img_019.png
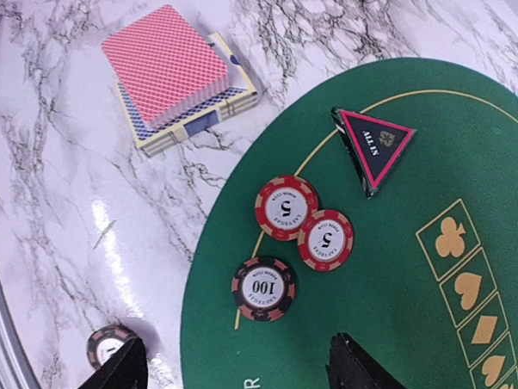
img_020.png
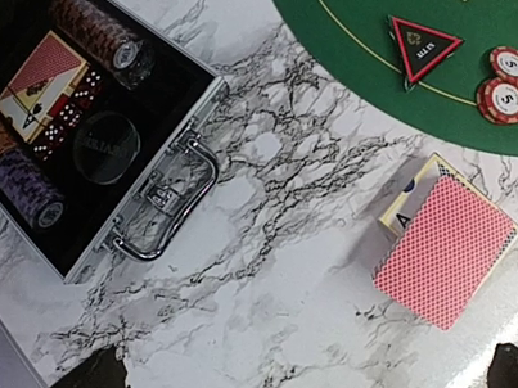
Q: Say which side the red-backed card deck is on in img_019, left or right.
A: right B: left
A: B
